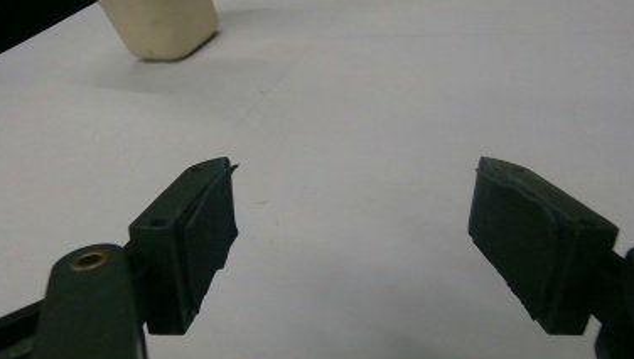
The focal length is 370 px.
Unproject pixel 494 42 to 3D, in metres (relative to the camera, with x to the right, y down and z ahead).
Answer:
(0.125, -0.096, 0.253)

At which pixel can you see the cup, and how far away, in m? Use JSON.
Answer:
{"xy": [155, 12], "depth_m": 0.322}

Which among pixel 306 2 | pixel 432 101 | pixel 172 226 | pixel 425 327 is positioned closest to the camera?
pixel 172 226

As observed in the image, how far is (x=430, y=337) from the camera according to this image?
0.128 metres

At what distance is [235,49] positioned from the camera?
349 mm

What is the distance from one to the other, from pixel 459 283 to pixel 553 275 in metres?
0.072

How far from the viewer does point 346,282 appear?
5.93 inches

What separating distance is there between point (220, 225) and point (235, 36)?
328mm

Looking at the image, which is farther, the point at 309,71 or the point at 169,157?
the point at 309,71

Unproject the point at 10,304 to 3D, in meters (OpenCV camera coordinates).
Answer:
(-0.151, 0.062, 0.184)

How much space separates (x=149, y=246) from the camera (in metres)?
0.069

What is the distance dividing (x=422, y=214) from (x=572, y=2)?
0.770 feet

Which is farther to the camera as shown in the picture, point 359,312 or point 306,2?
point 306,2

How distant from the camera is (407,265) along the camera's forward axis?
150 millimetres

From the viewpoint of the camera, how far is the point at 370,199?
17.9cm

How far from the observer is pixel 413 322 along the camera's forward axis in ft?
0.437

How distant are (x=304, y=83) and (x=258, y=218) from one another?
0.127m

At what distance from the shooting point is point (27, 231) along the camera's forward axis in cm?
22.2
